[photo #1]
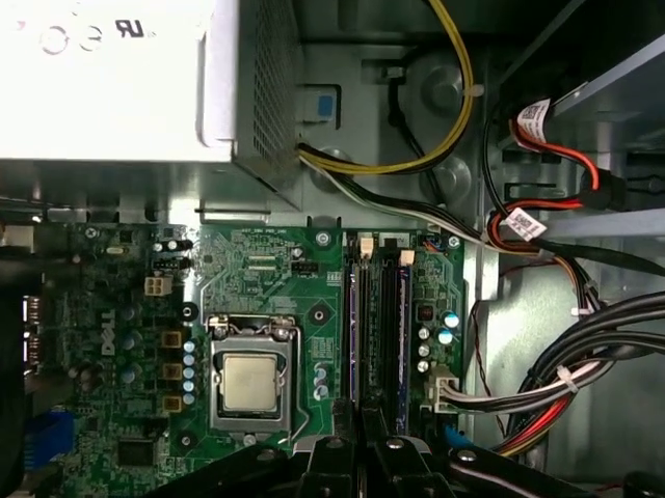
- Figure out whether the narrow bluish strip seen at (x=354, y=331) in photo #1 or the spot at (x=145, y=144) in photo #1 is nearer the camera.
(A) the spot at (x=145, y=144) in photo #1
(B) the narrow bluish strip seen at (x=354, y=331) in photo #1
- (A)
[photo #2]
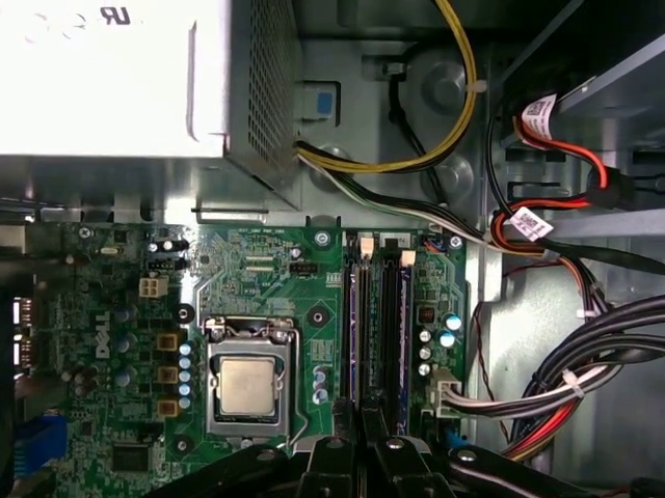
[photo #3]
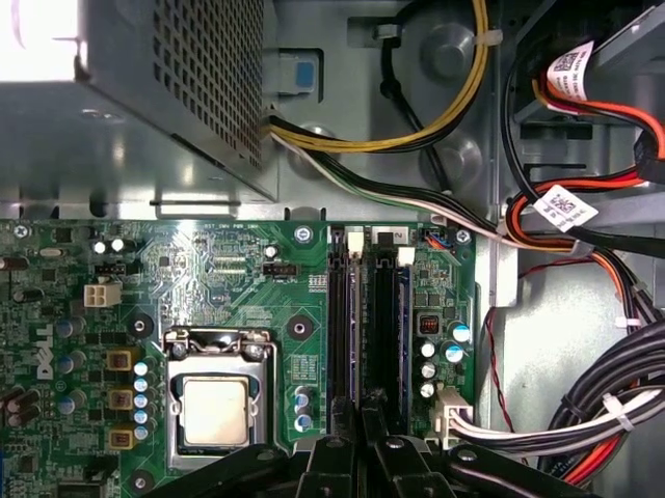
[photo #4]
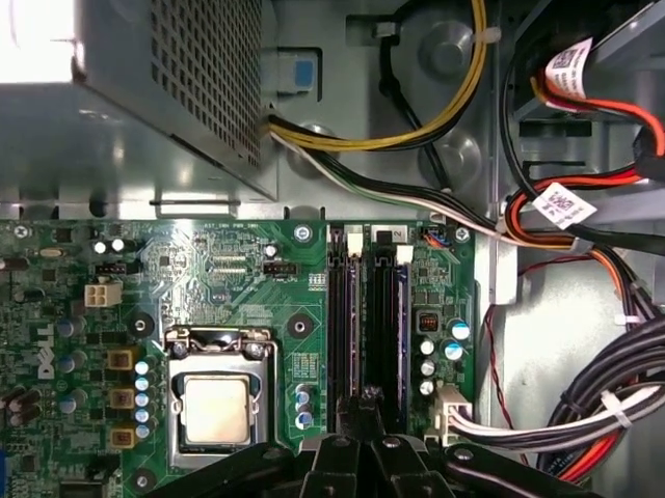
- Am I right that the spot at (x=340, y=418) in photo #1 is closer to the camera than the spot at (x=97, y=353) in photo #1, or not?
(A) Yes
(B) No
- (A)
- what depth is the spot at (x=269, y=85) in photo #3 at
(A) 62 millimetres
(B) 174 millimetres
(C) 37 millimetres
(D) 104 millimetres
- (B)
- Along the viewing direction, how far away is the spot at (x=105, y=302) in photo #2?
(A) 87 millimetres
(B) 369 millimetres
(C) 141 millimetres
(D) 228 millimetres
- (D)
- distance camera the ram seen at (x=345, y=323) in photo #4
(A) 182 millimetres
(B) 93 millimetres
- (A)
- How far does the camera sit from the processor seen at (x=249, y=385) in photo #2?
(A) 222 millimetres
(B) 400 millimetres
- (A)
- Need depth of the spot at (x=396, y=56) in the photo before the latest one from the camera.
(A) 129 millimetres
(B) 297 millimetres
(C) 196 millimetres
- (C)
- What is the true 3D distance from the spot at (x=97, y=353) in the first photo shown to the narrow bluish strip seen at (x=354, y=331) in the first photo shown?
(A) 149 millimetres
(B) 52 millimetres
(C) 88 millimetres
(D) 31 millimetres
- (A)
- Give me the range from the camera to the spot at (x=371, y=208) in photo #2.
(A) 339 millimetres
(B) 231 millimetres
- (B)
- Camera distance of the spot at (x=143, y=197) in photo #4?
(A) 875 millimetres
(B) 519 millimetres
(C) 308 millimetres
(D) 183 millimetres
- (D)
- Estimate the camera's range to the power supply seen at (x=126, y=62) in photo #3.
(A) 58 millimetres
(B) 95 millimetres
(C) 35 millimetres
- (A)
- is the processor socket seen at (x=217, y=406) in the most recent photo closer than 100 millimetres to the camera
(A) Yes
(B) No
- (B)
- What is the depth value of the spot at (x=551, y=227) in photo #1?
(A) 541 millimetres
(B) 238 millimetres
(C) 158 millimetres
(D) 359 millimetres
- (C)
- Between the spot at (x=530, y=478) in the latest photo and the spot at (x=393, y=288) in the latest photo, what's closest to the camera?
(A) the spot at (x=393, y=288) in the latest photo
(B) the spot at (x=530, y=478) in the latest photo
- (B)
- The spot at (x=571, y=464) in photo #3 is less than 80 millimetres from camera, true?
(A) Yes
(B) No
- (B)
